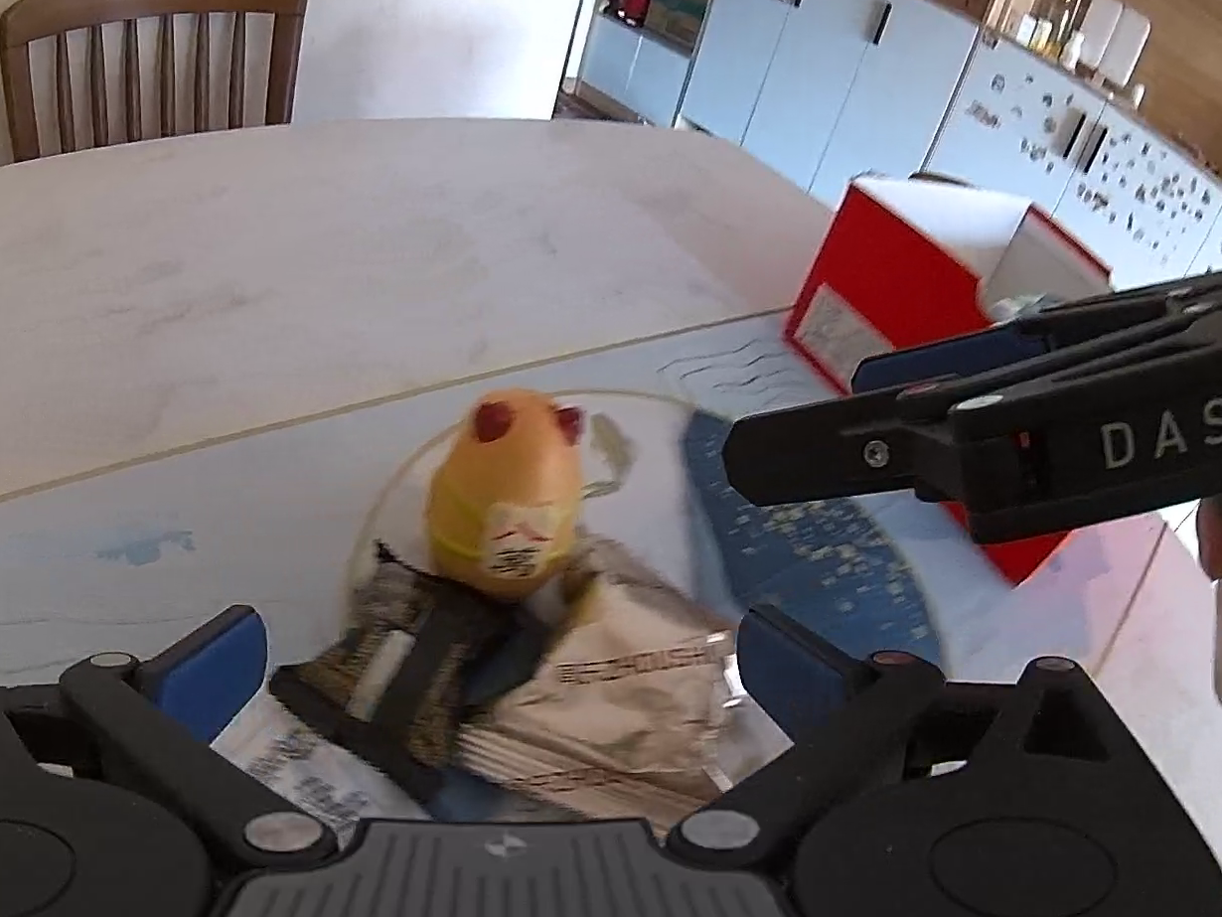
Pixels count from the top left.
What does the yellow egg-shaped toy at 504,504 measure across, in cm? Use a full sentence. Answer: From the image, the width of the yellow egg-shaped toy at 504,504 is estimated at 5 cm.
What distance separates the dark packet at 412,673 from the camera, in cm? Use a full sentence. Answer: The dark packet at 412,673 is at a depth of 20 cm.
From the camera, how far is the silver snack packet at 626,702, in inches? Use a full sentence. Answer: The range from the camera to the silver snack packet at 626,702 is 8 in.
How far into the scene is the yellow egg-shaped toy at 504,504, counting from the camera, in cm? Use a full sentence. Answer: In this image, the depth of the yellow egg-shaped toy at 504,504 is roughly 21 cm.
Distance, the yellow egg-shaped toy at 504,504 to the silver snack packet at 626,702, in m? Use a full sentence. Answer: Measured point to point, the yellow egg-shaped toy at 504,504 and the silver snack packet at 626,702 are 0.07 m apart.
